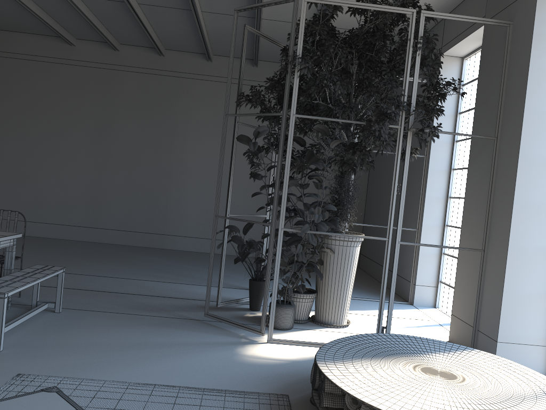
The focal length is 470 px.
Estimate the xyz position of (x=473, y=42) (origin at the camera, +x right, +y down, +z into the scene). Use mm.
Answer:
(2712, -2186, 6389)

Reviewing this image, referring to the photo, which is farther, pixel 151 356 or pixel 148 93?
pixel 148 93

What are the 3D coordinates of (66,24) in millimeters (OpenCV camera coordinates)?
(-4041, -3519, 9248)

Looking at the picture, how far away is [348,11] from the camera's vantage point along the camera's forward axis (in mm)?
5247

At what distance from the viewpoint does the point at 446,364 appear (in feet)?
11.3

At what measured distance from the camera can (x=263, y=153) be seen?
4701mm

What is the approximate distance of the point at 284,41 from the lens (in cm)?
893

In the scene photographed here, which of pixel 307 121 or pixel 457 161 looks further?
pixel 457 161

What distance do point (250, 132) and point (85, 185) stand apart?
148 inches

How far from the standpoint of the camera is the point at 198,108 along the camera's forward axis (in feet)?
33.9

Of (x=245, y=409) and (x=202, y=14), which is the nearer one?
(x=245, y=409)

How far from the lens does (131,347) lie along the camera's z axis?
4.17 m

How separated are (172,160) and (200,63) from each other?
86.6 inches

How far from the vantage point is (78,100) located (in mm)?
10203

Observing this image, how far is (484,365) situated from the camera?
3.51 meters

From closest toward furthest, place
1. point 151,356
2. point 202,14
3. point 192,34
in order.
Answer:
point 151,356 → point 202,14 → point 192,34

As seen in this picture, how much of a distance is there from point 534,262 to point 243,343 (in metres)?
2.83

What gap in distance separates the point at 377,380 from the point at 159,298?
3685 mm

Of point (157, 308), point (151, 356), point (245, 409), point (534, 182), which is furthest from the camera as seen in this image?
point (157, 308)

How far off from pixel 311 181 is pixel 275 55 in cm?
281

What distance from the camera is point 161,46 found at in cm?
988

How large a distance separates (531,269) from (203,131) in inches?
294

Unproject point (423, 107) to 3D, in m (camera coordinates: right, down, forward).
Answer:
(1.72, -1.12, 5.41)
